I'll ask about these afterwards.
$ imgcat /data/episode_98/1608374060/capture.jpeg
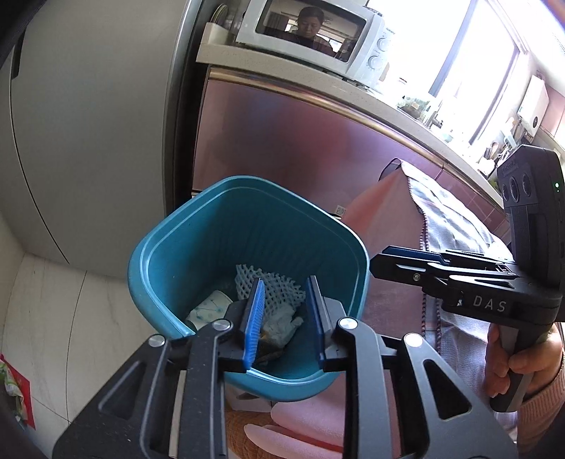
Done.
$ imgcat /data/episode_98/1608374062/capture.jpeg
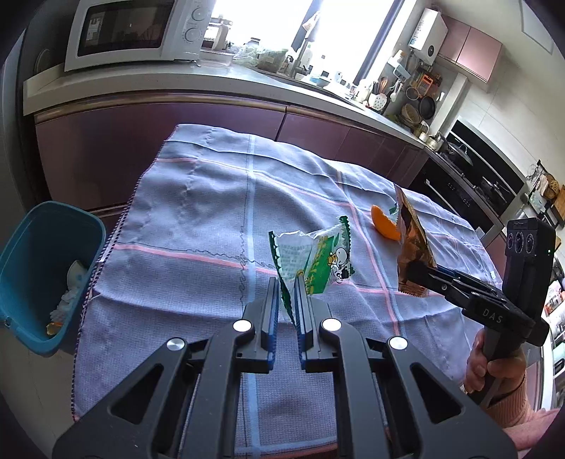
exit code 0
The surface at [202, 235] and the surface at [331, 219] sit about 0.17 meters from each other.
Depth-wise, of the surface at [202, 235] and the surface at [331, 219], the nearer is the surface at [202, 235].
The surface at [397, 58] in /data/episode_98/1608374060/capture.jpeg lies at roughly 0.79 meters from the camera.
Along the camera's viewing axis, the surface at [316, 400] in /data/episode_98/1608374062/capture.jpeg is 0.12 meters out.
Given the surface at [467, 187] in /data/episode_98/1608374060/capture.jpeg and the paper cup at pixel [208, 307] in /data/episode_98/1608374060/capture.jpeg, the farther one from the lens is the surface at [467, 187] in /data/episode_98/1608374060/capture.jpeg.
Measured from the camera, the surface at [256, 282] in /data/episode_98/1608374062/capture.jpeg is 0.18 meters away.
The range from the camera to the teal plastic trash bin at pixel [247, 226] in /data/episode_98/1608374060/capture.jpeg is 0.28 meters.
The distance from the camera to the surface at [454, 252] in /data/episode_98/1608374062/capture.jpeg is 0.39 meters.
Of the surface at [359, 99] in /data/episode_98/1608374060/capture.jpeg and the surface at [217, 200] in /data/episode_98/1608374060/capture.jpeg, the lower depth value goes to the surface at [217, 200] in /data/episode_98/1608374060/capture.jpeg.
